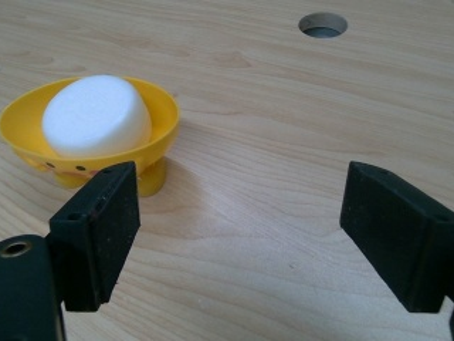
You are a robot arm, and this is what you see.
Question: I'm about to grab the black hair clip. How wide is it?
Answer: Not found

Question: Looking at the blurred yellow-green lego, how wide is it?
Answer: Not in this picture

